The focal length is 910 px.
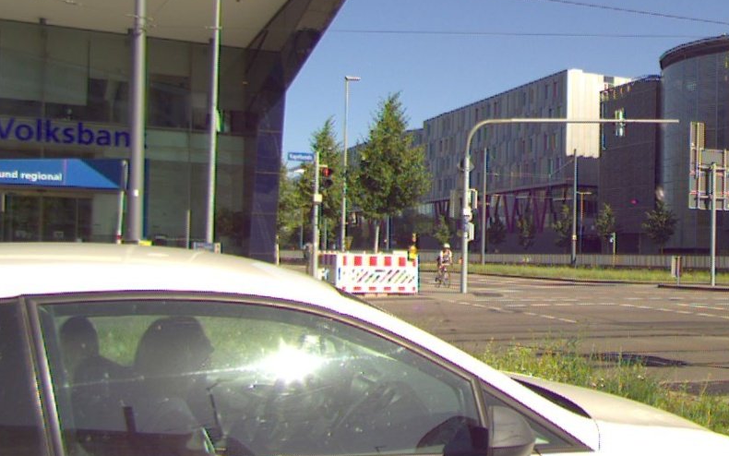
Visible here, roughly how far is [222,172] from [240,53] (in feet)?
20.4

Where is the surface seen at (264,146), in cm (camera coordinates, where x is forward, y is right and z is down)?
(3294, -327, -272)

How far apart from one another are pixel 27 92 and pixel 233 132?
6675 millimetres

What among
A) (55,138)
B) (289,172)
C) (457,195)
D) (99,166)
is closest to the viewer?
(457,195)

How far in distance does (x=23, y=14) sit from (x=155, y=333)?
3336 cm

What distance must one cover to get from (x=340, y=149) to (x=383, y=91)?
495 cm

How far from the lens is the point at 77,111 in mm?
37937

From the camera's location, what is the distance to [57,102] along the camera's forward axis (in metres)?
33.6

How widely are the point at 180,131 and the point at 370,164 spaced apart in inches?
275

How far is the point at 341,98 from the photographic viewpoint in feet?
136

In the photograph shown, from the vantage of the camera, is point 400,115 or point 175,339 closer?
point 175,339

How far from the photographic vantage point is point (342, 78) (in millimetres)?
41590

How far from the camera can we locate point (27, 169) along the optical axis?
31096mm

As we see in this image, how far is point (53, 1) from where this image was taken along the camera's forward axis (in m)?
31.3

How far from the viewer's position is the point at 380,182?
36181 millimetres

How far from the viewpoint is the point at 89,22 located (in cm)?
3398

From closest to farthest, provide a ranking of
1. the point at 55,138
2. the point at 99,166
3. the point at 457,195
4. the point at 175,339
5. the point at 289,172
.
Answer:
the point at 175,339 → the point at 457,195 → the point at 99,166 → the point at 55,138 → the point at 289,172

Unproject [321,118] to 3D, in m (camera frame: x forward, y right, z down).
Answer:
(46.42, -1.89, -5.19)

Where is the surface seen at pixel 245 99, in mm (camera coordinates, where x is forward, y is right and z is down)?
(34215, -4042, -4437)

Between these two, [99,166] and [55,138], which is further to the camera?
[55,138]

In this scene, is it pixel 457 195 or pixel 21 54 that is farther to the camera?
pixel 21 54

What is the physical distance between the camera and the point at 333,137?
4629 cm

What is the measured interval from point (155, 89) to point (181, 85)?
986mm
